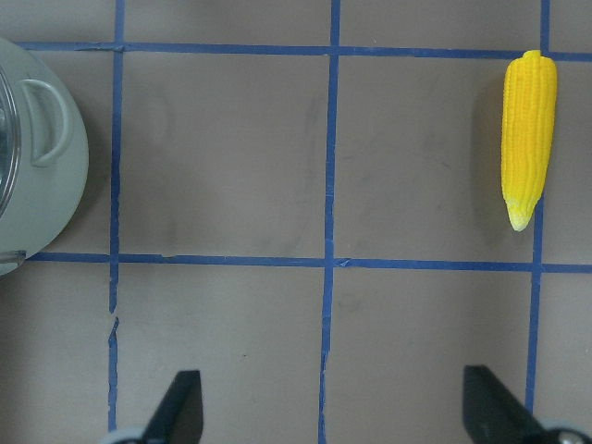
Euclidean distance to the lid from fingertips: 33.6 cm
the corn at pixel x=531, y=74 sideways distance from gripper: 22.3 cm to the right
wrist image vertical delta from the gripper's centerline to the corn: 18.0 cm up
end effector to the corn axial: 29.8 cm
